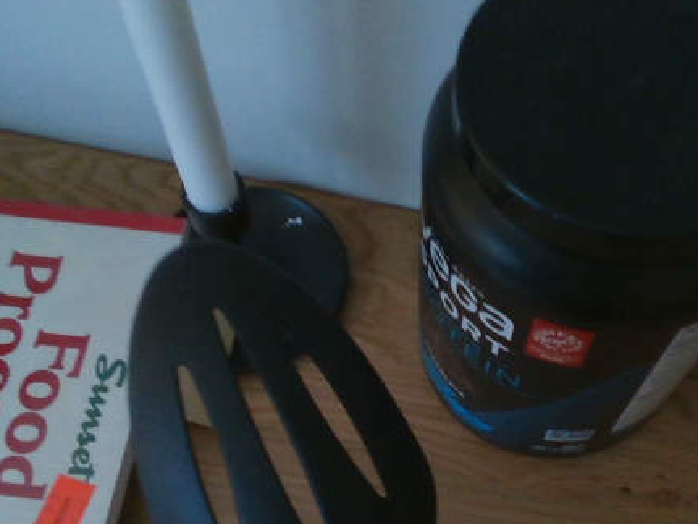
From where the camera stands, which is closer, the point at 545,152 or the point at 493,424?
the point at 545,152

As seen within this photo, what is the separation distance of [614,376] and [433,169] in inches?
4.02

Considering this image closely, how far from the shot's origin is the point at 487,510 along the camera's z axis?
0.463 meters

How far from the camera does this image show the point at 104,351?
1.556 feet

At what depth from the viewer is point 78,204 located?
54.8cm

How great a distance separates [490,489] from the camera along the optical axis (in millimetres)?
468

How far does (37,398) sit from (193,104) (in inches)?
7.24

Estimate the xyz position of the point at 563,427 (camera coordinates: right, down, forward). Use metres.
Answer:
(0.090, 0.070, 0.409)

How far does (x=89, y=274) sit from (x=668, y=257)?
308 millimetres

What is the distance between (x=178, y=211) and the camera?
540 mm

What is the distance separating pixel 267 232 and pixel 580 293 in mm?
252

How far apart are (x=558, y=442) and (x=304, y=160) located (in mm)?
198

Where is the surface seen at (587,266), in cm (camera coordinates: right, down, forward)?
(7.1, 0.1, 28.7)

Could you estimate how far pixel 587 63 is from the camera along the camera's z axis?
29.0 centimetres

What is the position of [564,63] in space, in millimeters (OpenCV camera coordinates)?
(64, -59, 291)

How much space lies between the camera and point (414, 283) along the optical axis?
0.516 m

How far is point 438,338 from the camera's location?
40.7cm

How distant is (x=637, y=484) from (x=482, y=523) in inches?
3.05

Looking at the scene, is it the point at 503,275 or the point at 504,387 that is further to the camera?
the point at 504,387

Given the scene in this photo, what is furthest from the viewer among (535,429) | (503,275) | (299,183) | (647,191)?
(299,183)

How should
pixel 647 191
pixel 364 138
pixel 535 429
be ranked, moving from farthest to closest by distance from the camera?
pixel 364 138
pixel 535 429
pixel 647 191

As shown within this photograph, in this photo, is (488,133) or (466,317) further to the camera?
(466,317)

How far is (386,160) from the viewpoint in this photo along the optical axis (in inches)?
19.57
